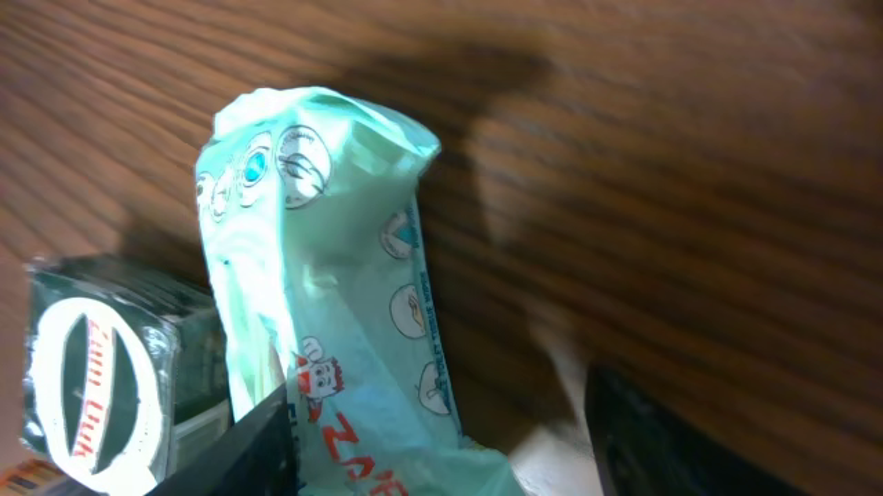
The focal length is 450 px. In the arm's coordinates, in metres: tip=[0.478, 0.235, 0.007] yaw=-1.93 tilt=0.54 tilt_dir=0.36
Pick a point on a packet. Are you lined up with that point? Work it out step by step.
Packet: pixel (313, 159)
Going straight down, the gripper lands at: (436, 410)
Error right in the image ≈ -0.017 m
Error up in the image ≈ 0.051 m
Image right, in the arm's axes = (cos(yaw), sin(yaw)) = (cos(-1.93), sin(-1.93)) = (-0.352, -0.936)
Image up, in the arm's axes = (-sin(yaw), cos(yaw)) = (0.936, -0.352)
Move = error right × image right + error up × image up = -0.017 × (-0.352, -0.936) + 0.051 × (0.936, -0.352) = (0.054, -0.002) m
New position = tip + move = (0.478, 0.235) + (0.054, -0.002) = (0.532, 0.233) m
Distance to move = √(0.054² + (-0.002)²) = 0.054 m
Lined up (within 0.02 m)? 0.054 ≥ 0.02, so no
